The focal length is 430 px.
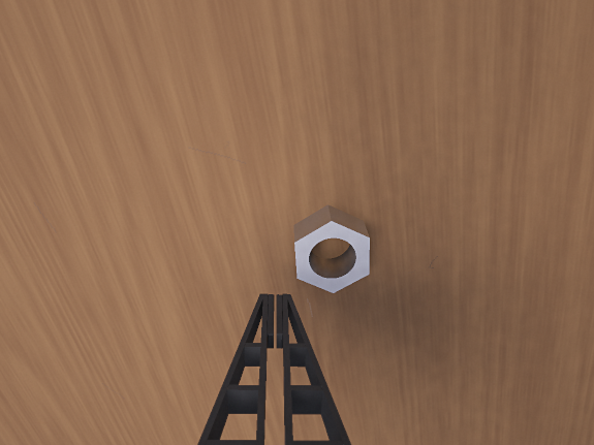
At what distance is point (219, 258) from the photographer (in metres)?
0.207

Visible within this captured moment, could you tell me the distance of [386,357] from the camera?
23.8 centimetres

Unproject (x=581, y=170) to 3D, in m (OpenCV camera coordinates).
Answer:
(0.122, -0.022, 0.192)

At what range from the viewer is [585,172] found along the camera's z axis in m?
0.192

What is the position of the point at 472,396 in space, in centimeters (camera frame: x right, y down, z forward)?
(10.1, 10.1, 25.3)

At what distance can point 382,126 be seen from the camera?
180 mm

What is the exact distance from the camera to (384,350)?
23.6cm

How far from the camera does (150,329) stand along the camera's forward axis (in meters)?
0.226

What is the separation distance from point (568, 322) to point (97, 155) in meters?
0.245

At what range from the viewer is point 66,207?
192mm

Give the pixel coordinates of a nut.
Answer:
(336, 266)

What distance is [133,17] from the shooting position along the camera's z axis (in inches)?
6.25

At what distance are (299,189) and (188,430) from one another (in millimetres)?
174
